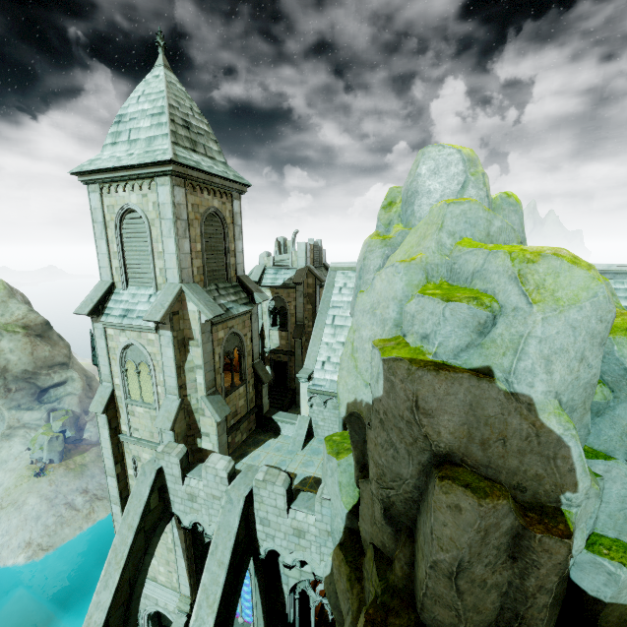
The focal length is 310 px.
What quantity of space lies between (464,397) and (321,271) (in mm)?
25046

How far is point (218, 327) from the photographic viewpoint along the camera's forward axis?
588 inches

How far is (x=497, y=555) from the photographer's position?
496cm

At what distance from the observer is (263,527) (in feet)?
39.1

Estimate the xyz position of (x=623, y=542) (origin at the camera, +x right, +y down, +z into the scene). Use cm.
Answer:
(594, 440, 603)

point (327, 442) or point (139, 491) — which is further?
point (139, 491)

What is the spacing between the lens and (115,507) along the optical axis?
16.5m

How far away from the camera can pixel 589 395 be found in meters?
5.31

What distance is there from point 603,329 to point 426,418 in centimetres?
310

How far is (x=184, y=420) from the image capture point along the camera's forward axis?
14432 mm

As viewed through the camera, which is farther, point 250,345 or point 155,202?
point 250,345

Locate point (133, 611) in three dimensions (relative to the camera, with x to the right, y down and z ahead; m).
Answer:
(-7.01, 11.62, 12.29)

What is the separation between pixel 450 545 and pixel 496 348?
10.4 ft

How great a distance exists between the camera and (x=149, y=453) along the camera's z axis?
1550 centimetres

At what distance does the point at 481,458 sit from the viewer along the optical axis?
5.28 meters

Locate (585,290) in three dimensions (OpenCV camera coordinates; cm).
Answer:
(425, -35, 492)

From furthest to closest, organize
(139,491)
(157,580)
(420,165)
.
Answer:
1. (157,580)
2. (139,491)
3. (420,165)

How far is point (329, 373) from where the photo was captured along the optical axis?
17.4 metres

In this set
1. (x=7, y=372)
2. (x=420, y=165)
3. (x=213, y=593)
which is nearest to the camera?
(x=420, y=165)

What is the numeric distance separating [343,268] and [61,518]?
2161 inches

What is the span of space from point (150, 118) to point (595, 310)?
16.6m

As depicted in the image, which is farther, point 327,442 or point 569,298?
point 327,442

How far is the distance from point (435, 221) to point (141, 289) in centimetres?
1307
